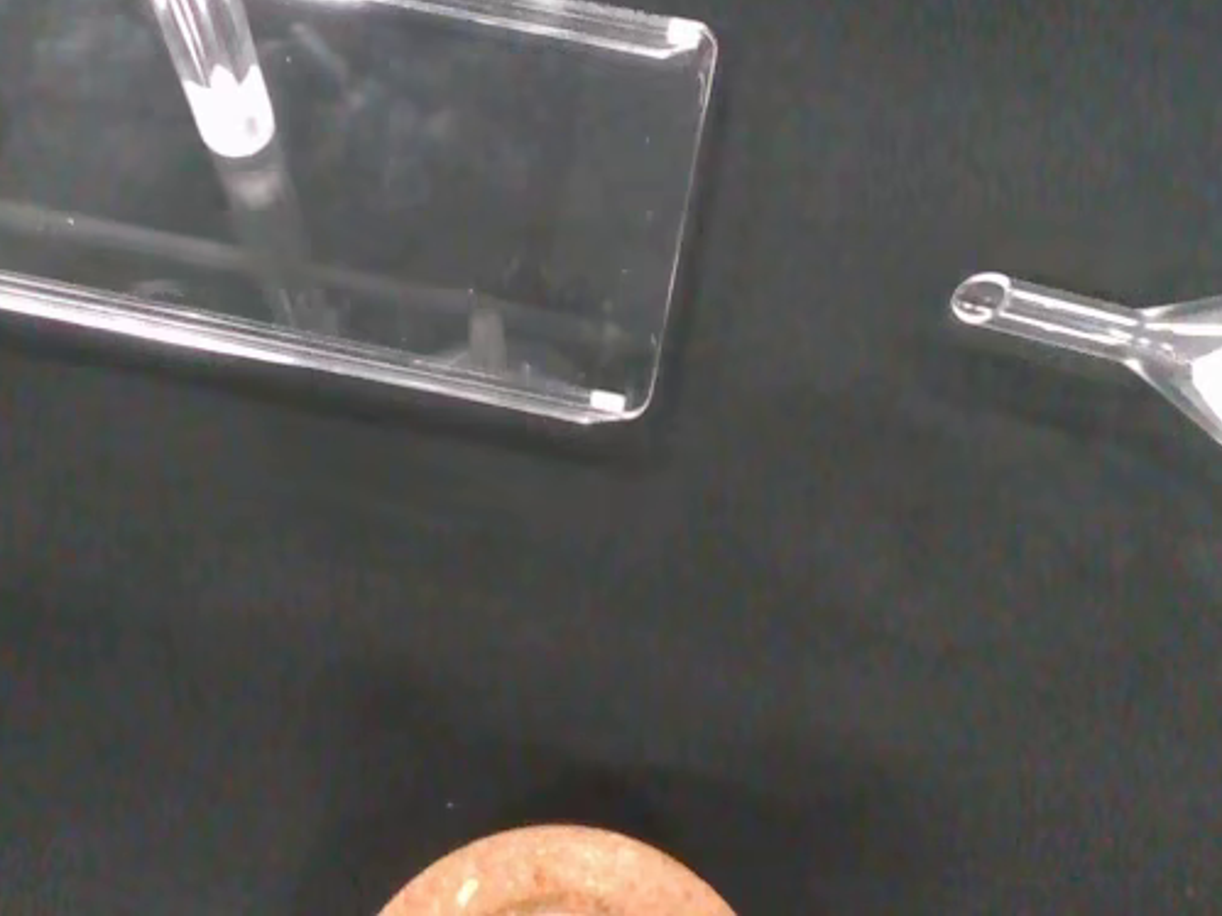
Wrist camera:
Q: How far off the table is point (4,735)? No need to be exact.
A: Its height is 0 cm.
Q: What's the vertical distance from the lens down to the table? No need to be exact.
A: It's 30 cm up.
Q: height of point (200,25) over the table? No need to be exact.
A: It's 5 cm up.
